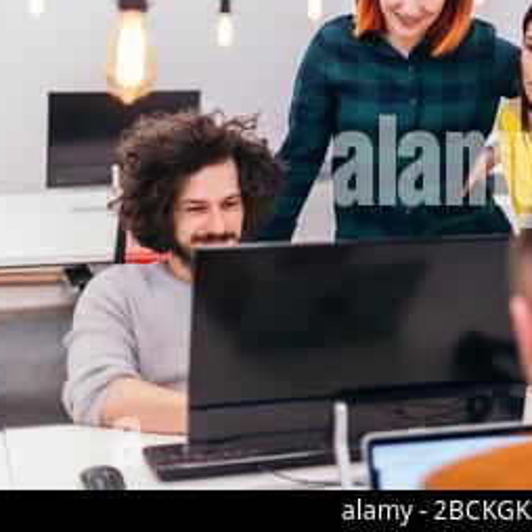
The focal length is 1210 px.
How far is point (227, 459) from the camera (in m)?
2.02
